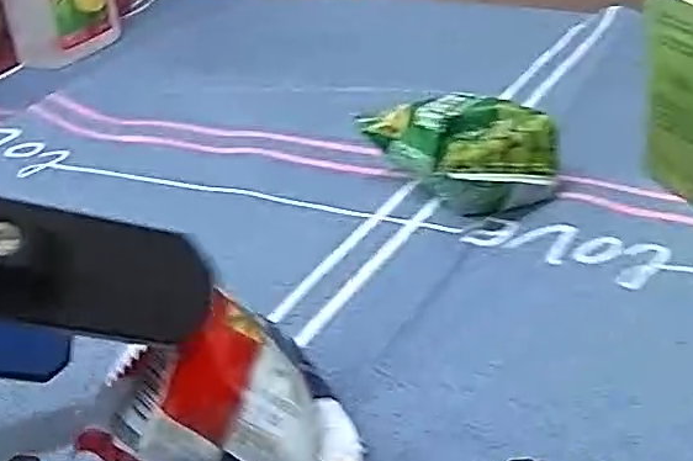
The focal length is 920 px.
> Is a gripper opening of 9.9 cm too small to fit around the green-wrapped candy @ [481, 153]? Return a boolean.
false
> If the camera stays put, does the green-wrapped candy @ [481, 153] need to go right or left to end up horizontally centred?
left
